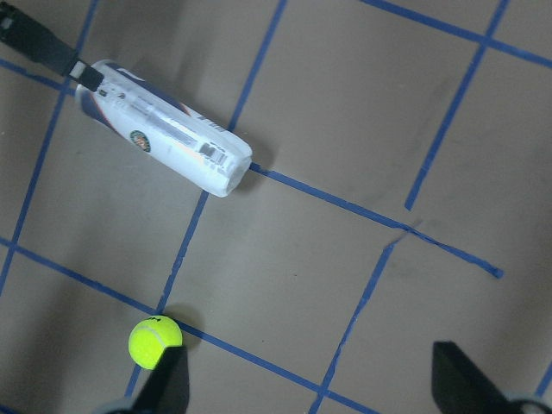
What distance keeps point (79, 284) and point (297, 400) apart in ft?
1.125

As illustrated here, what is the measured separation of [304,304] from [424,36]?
1.180ft

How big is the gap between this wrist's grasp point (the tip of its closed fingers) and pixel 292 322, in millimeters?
376

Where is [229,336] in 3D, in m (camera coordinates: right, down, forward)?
(-0.064, 0.173, 0.539)

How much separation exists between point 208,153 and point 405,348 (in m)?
0.343

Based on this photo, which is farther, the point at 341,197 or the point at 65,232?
the point at 65,232

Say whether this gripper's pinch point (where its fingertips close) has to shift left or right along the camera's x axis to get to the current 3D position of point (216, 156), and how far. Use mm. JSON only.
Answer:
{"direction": "left", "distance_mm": 80}

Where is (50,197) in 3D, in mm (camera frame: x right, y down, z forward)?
(-319, -15, 562)

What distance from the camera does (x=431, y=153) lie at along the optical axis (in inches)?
18.95

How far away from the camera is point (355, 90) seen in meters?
0.488

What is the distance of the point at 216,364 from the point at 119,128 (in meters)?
0.332

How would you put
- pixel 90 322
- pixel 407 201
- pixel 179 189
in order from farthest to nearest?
pixel 90 322 → pixel 179 189 → pixel 407 201

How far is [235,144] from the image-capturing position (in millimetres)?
460

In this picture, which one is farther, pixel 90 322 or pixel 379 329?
pixel 90 322

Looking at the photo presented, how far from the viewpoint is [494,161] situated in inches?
18.56

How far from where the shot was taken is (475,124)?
1.546 ft

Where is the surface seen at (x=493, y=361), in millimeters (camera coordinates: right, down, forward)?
(266, 189, 491)

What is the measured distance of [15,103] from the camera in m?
0.559

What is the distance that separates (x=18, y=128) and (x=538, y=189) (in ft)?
2.238

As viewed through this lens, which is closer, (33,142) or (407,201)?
(407,201)

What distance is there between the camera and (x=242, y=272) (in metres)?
0.529

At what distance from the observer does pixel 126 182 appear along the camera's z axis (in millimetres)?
543

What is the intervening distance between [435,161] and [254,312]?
0.298 m

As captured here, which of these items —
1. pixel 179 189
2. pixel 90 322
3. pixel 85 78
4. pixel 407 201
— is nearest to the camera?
pixel 85 78

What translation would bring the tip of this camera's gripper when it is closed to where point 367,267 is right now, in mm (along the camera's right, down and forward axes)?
(102, 17, 344)

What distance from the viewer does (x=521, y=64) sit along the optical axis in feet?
1.503

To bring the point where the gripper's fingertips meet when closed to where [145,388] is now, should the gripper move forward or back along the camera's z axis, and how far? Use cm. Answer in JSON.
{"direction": "back", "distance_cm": 4.5}
